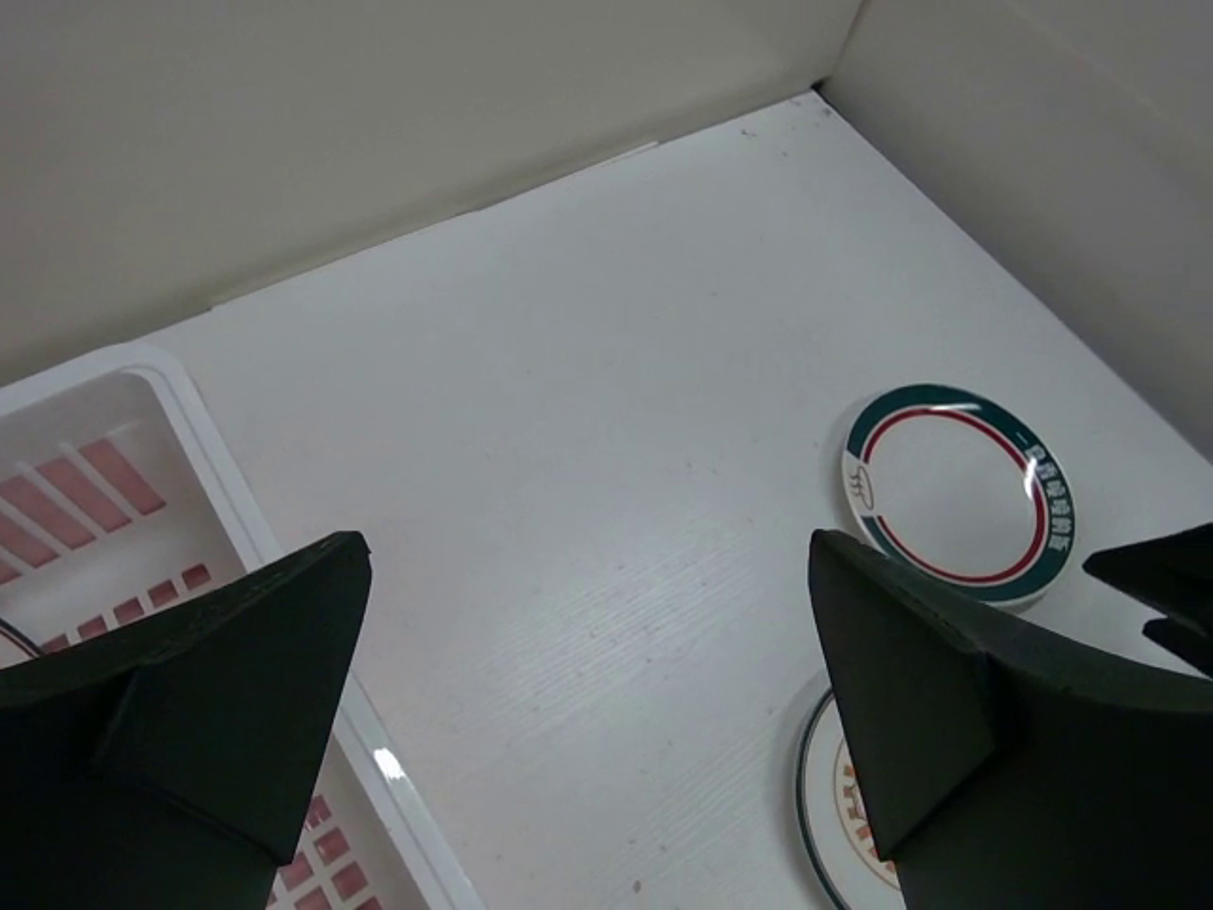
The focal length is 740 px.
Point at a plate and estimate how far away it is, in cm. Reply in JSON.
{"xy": [958, 491], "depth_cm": 54.8}
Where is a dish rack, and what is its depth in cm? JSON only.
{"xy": [127, 510], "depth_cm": 42.2}
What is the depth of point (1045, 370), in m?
0.623
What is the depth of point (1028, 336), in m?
0.639
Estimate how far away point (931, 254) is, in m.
0.671
